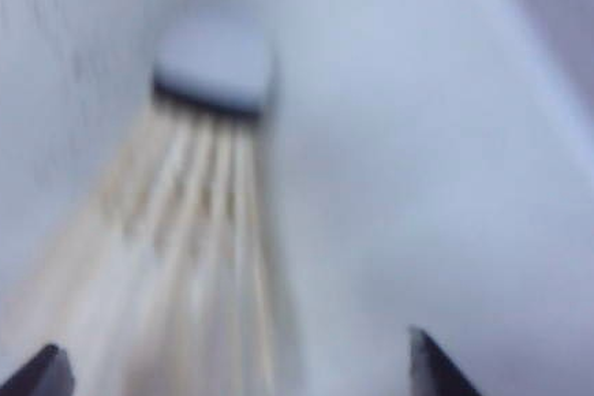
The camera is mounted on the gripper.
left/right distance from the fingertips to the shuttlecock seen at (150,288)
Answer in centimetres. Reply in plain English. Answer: In the left-right direction, the shuttlecock seen at (150,288) is displaced from the claw by 4 centimetres left.
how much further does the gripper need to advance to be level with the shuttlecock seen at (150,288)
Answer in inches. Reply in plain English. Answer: Projected onto the approach axis, the distance from the fingertips to the shuttlecock seen at (150,288) comes to 3 inches.
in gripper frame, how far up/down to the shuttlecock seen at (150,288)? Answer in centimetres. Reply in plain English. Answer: The up/down offset of the shuttlecock seen at (150,288) from the tool axis, in the gripper frame, is 6 centimetres down.
